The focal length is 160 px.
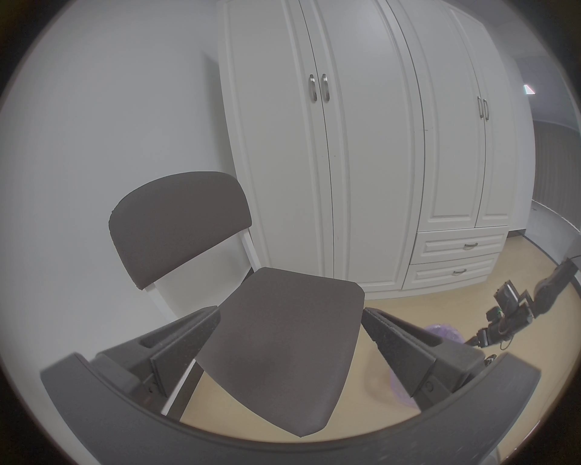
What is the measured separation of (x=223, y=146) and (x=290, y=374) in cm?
103.7

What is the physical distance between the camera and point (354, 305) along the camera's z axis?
356 millimetres

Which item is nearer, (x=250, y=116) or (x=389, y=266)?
(x=250, y=116)

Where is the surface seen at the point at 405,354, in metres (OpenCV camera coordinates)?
(0.052, 0.055, 0.049)

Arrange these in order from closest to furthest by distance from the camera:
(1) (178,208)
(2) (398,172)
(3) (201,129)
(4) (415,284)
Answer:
1. (1) (178,208)
2. (2) (398,172)
3. (3) (201,129)
4. (4) (415,284)

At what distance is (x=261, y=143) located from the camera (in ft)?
1.871

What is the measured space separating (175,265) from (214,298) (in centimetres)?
54.9

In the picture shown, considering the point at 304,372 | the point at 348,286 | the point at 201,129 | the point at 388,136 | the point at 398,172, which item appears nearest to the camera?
the point at 304,372

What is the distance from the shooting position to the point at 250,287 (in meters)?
0.465

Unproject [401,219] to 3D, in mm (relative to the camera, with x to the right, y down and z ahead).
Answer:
(490, -58, 598)

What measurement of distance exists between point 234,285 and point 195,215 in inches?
27.78

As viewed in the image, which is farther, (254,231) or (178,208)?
(254,231)

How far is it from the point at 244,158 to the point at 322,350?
0.696m

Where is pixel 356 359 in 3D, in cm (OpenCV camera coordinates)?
(29.6, 56.1, 54.4)

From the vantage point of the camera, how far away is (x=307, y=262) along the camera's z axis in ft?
2.551

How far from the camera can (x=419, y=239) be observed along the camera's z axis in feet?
2.003

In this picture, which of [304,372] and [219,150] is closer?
[304,372]

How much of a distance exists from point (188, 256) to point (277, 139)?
0.515 metres

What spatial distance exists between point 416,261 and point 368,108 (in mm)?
731

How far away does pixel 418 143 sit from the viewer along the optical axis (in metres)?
0.450

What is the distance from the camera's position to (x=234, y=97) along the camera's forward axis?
19.56 inches

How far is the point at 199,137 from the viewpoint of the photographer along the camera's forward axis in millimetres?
636

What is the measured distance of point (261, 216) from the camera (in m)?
0.713
